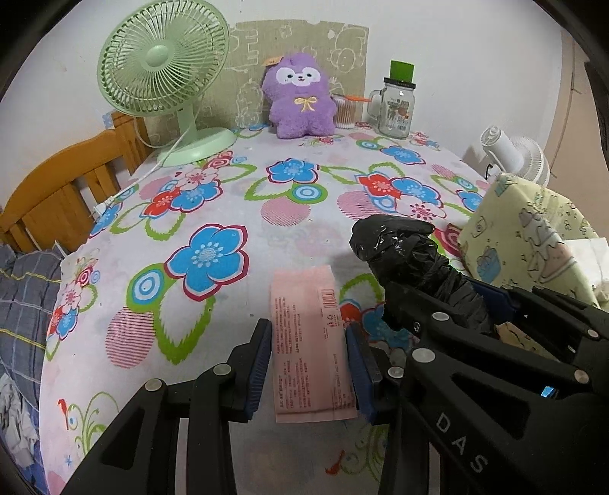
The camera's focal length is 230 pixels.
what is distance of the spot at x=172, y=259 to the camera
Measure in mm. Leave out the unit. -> 201
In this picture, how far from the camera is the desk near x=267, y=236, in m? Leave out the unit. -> 0.220
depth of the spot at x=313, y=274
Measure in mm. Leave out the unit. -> 145
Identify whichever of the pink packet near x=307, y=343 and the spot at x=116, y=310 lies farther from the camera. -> spot at x=116, y=310
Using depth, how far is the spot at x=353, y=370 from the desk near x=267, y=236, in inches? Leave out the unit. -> 6.2
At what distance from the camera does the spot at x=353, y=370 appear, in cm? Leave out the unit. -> 9.4
